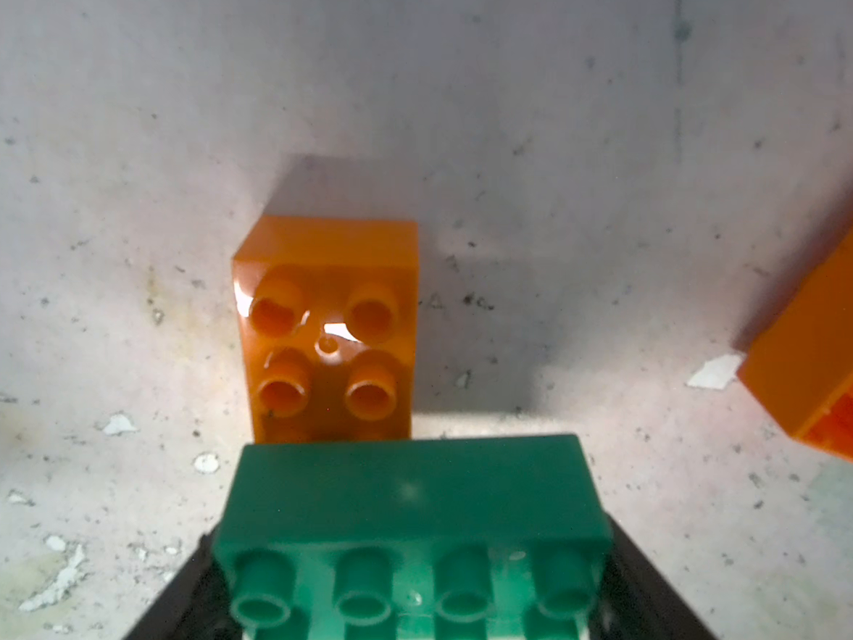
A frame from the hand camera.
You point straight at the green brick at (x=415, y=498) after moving 0.2 centimeters to the right and 1.9 centimeters up.
